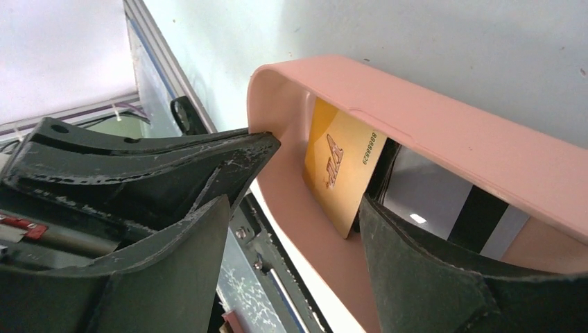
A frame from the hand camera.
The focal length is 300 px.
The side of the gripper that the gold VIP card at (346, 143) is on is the right.
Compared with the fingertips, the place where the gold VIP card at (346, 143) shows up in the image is higher.
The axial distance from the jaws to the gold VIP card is 2.0 cm.
